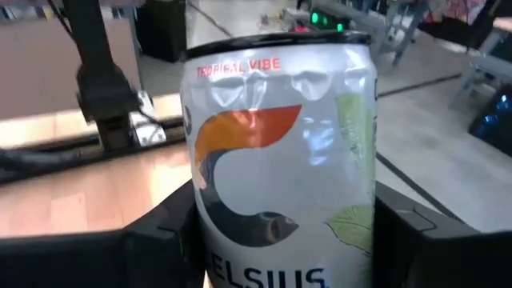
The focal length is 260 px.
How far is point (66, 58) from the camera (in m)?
1.406
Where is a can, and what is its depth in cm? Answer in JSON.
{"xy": [280, 103], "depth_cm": 6.0}
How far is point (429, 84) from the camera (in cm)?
298.3
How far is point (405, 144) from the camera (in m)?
2.049
